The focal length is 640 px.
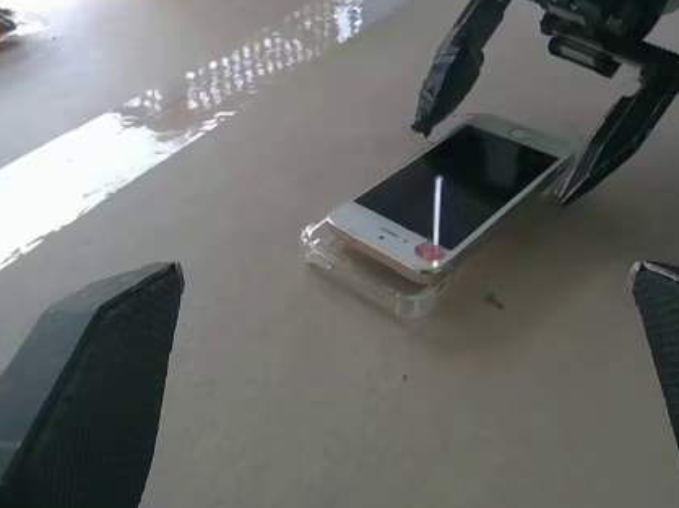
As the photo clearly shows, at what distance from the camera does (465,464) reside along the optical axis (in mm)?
191

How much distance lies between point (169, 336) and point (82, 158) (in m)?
0.239

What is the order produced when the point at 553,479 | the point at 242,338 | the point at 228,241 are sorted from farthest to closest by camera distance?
the point at 228,241 → the point at 242,338 → the point at 553,479

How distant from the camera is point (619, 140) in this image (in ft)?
0.866

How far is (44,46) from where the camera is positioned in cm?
40.4

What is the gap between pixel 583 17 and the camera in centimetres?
25.6

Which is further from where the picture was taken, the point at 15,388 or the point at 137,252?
the point at 137,252

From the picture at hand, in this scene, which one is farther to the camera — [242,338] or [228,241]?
[228,241]

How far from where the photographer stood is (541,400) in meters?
0.209

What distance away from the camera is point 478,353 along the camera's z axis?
0.224 metres

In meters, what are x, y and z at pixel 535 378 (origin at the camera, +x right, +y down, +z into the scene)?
(0.066, 0.042, 0.216)

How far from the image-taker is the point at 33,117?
33.6cm

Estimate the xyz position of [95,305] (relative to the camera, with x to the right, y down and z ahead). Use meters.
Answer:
(-0.029, 0.006, 0.077)

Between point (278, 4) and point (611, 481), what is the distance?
15.42 inches

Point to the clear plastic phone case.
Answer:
(353, 254)

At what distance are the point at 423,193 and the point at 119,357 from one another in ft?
0.691

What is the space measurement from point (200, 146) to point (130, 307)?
9.68 inches

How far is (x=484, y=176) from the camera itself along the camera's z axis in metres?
0.284
